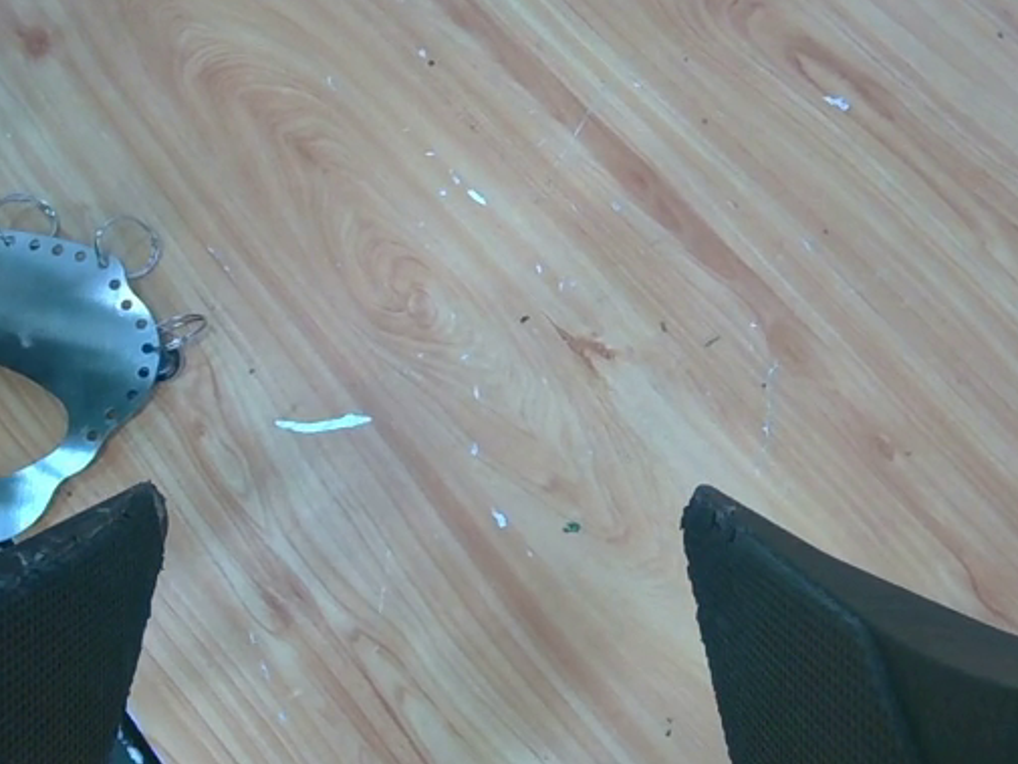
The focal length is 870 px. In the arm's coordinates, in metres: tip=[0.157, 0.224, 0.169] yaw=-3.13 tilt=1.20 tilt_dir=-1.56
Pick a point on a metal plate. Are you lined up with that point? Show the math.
Metal plate: pixel (3, 297)
Where the gripper would land if lowered straight down: (436, 597)
Gap right in the image ≈ -0.165 m
Gap up in the image ≈ 0.108 m
Image right, in the arm's axes = (cos(yaw), sin(yaw)) = (cos(-3.13), sin(-3.13)) = (-1.000, -0.012)
Image up, in the arm's axes = (-sin(yaw), cos(yaw)) = (0.012, -1.000)
Move = gap right · image right + gap up · image up = -0.165 · (-1.000, -0.012) + 0.108 · (0.012, -1.000) = (0.166, -0.106) m
Goal = tip + move = (0.157, 0.224) + (0.166, -0.106) = (0.323, 0.118) m
Length of the move = √(0.166² + (-0.106)²) = 0.197 m
Lined up (within 0.02 m)? 0.197 ≥ 0.02, so no
